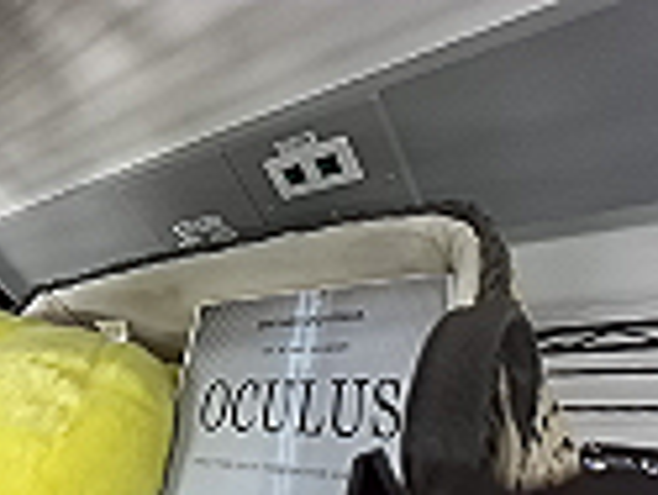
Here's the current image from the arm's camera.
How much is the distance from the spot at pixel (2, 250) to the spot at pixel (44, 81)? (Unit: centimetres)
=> 23.8
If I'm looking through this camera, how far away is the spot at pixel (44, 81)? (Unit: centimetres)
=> 41.7
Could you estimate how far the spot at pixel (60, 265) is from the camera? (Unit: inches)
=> 20.5
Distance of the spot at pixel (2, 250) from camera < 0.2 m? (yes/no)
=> no
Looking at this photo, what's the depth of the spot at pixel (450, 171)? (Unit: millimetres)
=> 302
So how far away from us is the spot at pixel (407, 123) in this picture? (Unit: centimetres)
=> 29.1
